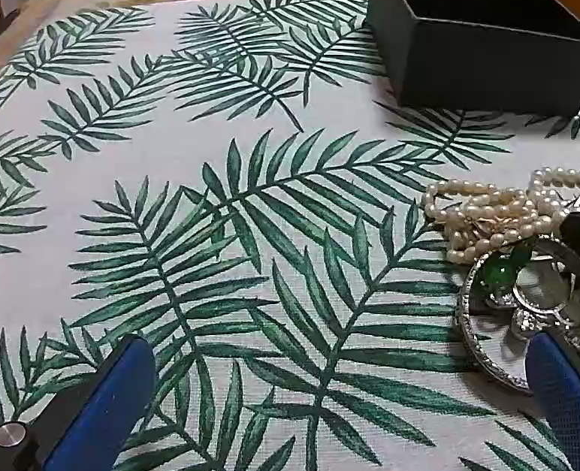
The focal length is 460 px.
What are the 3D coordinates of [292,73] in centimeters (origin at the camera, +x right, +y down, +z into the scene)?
(0.0, -10.0, 27.6)

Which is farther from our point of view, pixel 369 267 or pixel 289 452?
pixel 369 267

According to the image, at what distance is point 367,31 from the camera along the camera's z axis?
31.8 cm

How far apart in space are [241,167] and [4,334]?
0.433 ft

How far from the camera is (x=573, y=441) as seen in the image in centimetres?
7.8

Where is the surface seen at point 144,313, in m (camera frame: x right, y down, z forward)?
(-0.055, 0.030, 0.167)

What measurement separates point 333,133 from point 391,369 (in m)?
0.132

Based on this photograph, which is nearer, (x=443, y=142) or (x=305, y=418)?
(x=305, y=418)

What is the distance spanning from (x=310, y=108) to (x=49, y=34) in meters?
0.250

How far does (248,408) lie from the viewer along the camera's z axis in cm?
14.4

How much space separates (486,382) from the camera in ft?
0.482

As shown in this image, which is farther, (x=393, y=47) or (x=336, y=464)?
(x=393, y=47)

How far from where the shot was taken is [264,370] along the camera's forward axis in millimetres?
153

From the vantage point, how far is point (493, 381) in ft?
0.483

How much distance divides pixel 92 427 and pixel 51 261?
0.392 ft

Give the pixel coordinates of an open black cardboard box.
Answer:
(481, 44)

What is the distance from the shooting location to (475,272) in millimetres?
156

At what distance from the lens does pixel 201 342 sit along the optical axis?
160mm
